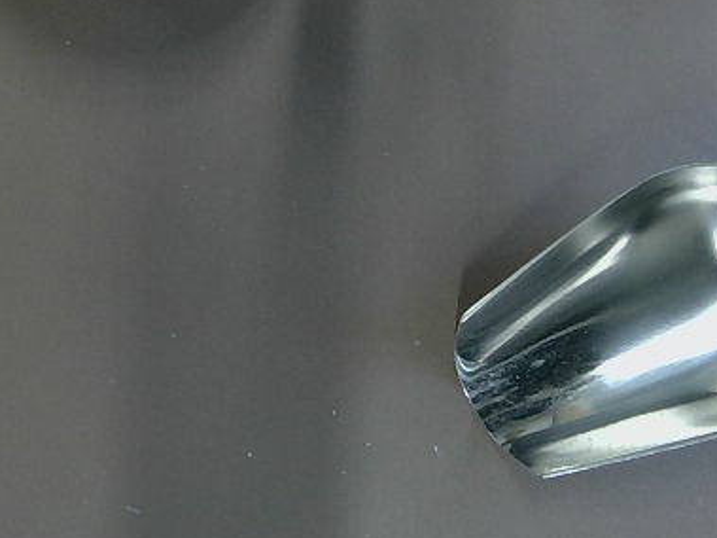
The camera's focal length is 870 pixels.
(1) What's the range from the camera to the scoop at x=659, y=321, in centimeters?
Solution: Roughly 33 cm from the viewpoint.
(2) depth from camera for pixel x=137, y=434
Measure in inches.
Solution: The camera is 14 in from pixel x=137, y=434.
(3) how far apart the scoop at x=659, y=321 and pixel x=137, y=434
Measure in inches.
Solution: Close to 8 in.
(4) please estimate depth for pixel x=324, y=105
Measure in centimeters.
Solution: It's about 36 cm away.
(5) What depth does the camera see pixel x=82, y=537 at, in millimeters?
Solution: Estimated at 366 mm.
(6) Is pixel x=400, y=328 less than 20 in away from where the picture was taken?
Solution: yes
